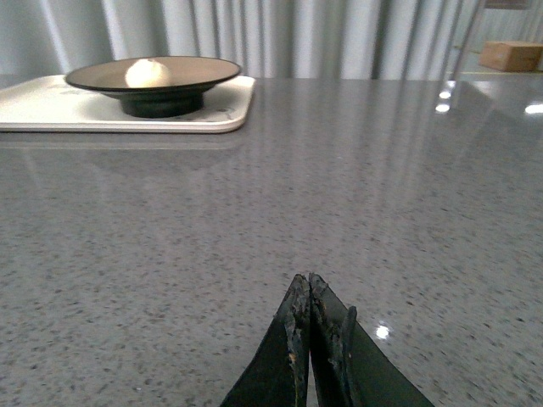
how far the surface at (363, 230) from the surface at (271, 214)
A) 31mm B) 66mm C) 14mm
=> B) 66mm
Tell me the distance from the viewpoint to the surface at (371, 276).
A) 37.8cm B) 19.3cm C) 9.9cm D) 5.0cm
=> B) 19.3cm
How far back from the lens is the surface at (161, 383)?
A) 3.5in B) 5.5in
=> B) 5.5in
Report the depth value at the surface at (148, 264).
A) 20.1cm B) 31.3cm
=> A) 20.1cm
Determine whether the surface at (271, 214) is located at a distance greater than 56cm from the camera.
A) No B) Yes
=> A) No
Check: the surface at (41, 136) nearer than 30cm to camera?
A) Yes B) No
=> B) No
